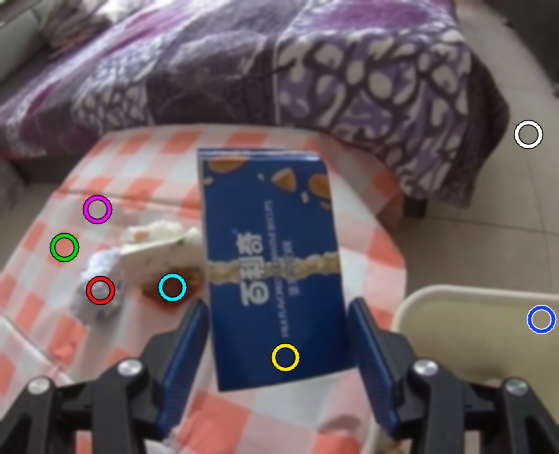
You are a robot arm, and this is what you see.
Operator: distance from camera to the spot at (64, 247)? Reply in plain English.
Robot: 41.1 centimeters from the camera.
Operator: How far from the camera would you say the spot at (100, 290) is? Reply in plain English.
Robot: The depth is 29.5 centimeters.
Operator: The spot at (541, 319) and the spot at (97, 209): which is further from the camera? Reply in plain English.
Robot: The spot at (97, 209) is deeper.
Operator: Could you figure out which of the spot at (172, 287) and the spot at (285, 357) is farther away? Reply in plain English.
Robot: Farther: the spot at (172, 287)
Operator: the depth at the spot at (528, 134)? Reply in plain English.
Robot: Roughly 65.9 centimeters from the viewpoint.
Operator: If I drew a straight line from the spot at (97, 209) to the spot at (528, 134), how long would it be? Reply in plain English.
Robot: My estimate is 100.5 centimeters.
